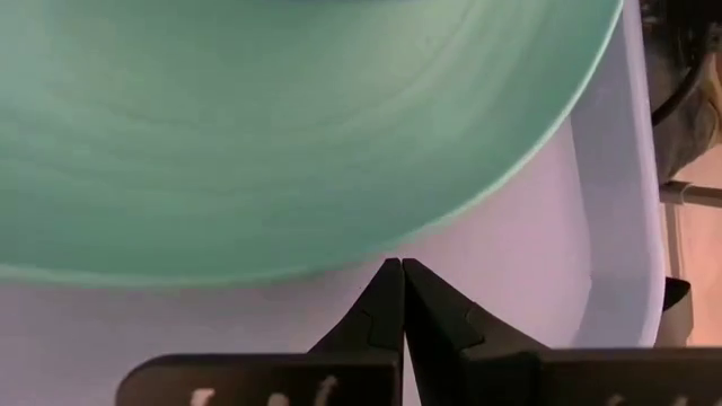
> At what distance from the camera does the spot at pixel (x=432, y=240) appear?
13.4 centimeters
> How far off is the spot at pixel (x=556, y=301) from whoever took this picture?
16.4 centimeters
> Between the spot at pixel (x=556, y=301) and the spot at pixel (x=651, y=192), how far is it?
6.1 centimeters
